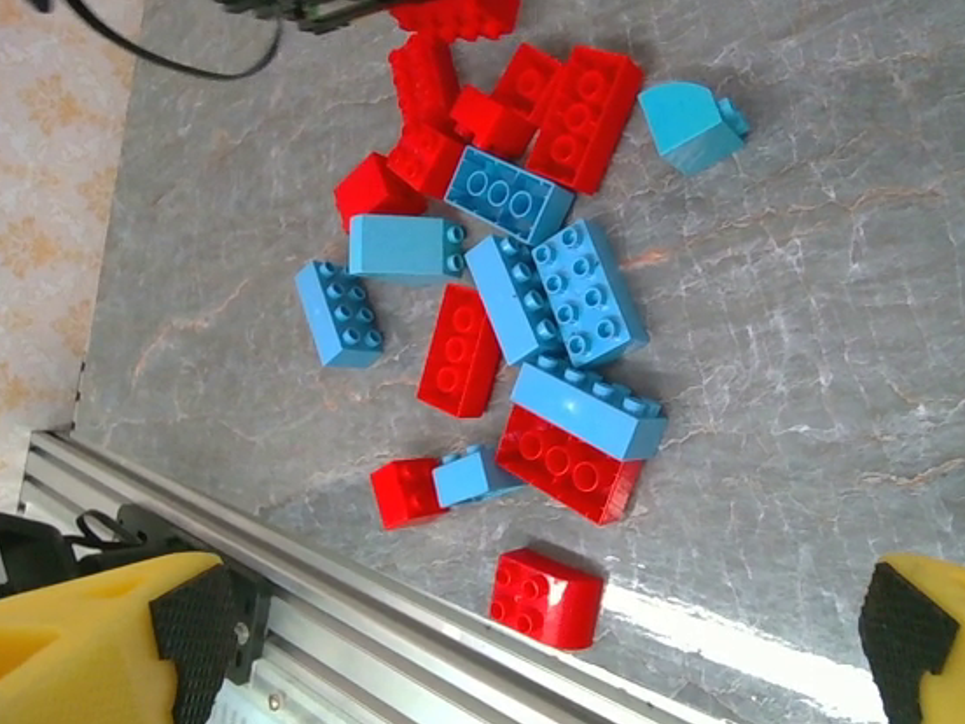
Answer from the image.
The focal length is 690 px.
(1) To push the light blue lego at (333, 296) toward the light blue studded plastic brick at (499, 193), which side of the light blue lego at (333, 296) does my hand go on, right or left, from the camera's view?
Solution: Left
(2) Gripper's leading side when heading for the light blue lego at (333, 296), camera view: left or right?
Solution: Left
